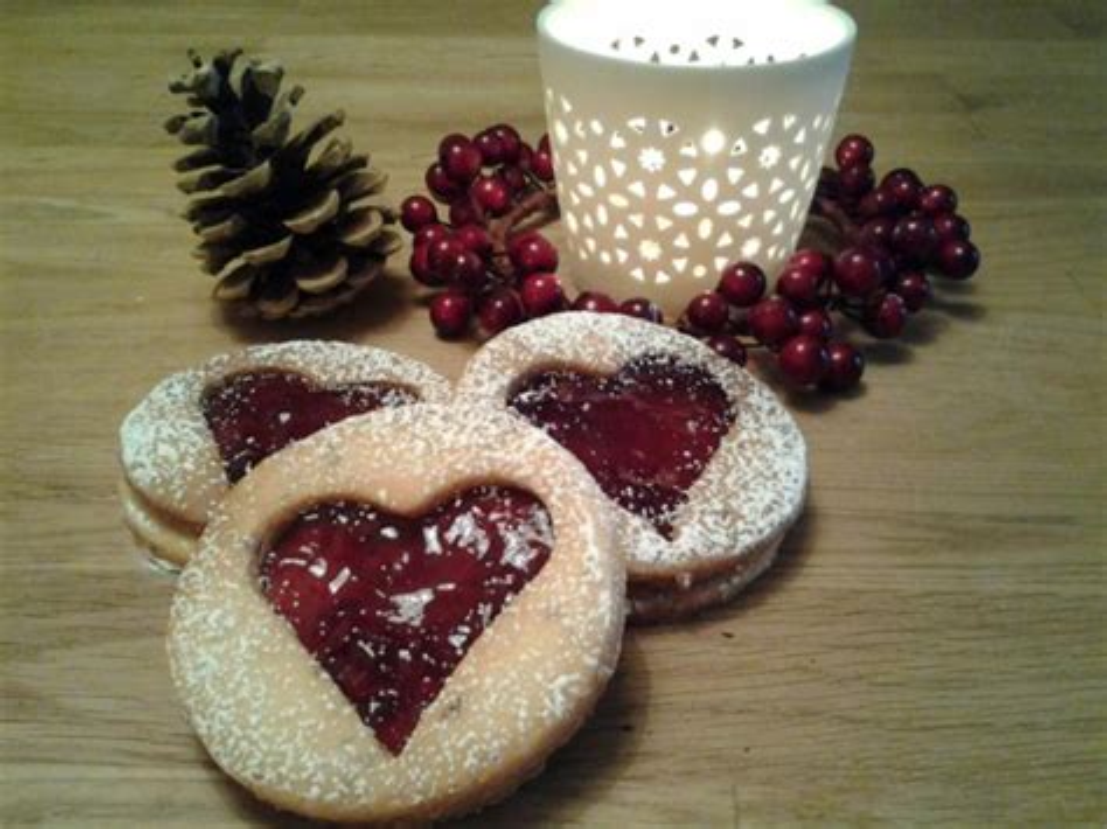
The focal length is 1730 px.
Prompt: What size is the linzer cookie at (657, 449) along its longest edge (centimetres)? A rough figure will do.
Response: End to end, the linzer cookie at (657, 449) spans about 6 centimetres.

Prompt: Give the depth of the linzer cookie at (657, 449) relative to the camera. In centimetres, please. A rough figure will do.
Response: The linzer cookie at (657, 449) sits 30 centimetres from the camera.

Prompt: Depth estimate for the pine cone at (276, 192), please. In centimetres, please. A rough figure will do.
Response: The camera sees the pine cone at (276, 192) at a depth of 35 centimetres.

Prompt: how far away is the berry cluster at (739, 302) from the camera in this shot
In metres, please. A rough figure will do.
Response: The camera sees the berry cluster at (739, 302) at a depth of 0.34 metres.

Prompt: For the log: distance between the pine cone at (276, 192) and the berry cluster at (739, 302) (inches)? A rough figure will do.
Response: From the pine cone at (276, 192) to the berry cluster at (739, 302) it is 4 inches.

